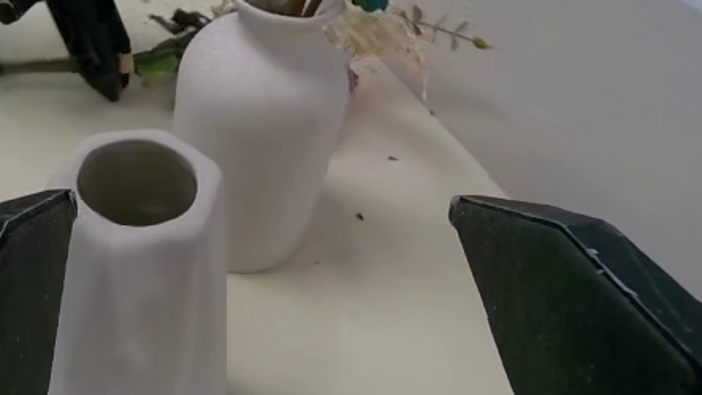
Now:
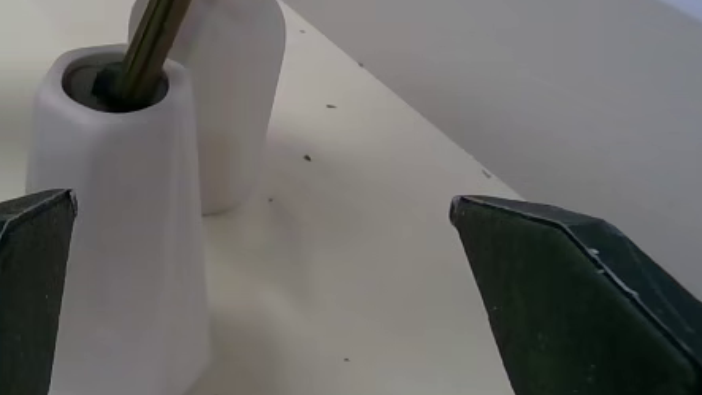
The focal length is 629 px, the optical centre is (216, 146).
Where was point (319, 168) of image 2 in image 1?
[371, 228]
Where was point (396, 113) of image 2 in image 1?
[464, 171]
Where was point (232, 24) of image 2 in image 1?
[288, 85]
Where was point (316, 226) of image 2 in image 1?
[360, 296]
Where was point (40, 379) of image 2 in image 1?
on the gripper
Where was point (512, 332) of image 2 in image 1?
on the gripper
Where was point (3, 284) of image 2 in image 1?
on the gripper
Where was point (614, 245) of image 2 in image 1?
on the gripper
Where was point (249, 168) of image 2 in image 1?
[294, 230]
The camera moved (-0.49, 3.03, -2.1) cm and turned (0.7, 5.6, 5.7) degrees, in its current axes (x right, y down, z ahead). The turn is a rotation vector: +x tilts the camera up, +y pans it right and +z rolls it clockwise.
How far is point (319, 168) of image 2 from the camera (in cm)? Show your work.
Match in image 1: (371, 228)
Lens distortion: small
Without the rotation = (371, 228) rotated by (-0.7, -5.6, -5.7) degrees = (315, 222)
Parallax in y = 222 - 168 = 54 px
Pixels from centre = 222 - 146 = 76 px
Depth = (focal length · move down - pixels from centre · move ahead) / parallax = (629 · 3.03 - 76 · (-2.1)) / 54 = (1905.87 - (-159.6)) / 54 = 2065.47 / 54 = 38.2 cm
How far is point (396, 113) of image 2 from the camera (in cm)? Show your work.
Match in image 1: (464, 171)
Lens distortion: small
Without the rotation = (464, 171) rotated by (-0.7, -5.6, -5.7) degrees = (397, 157)
Parallax in y = 157 - 113 = 44 px
Pixels from centre = 157 - 146 = 11 px
Depth = (focal length · move down - pixels from centre · move ahead) / parallax = (629 · 3.03 - 11 · (-2.1)) / 44 = (1905.87 - (-23.1)) / 44 = 1928.97 / 44 = 43.8 cm
